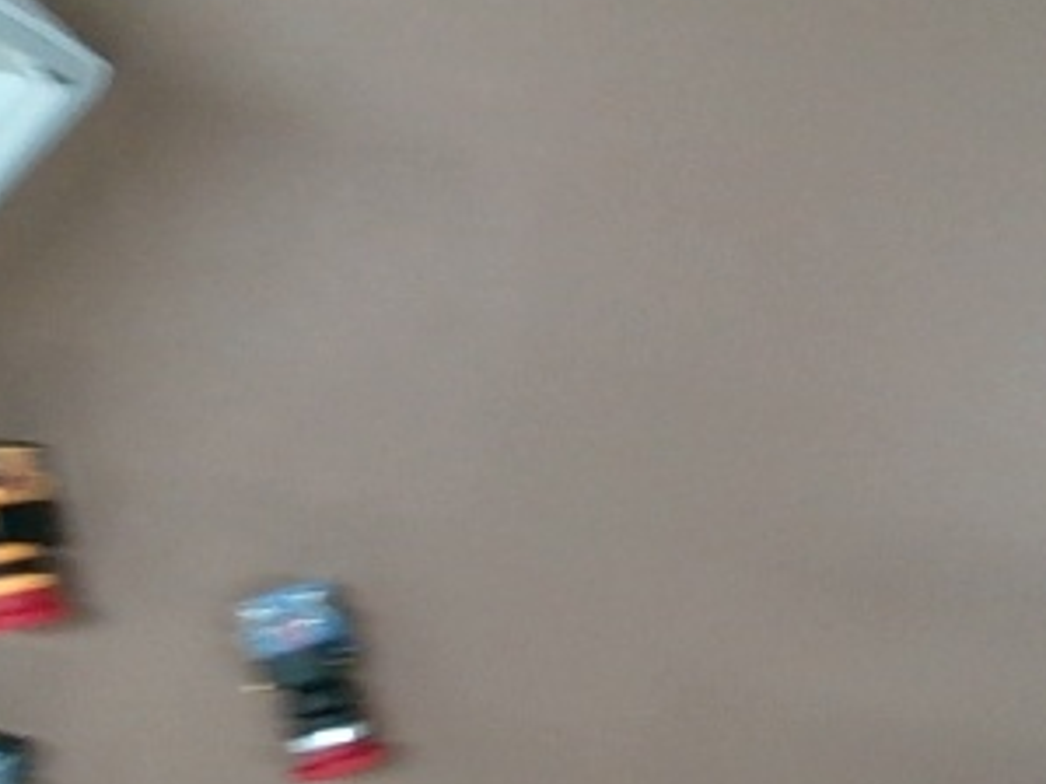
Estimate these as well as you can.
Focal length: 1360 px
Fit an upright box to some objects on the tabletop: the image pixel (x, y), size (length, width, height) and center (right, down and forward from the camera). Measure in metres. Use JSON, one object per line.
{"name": "small toy figure", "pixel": [299, 638], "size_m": [0.080, 0.041, 0.030], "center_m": [-0.086, 0.118, 0.556]}

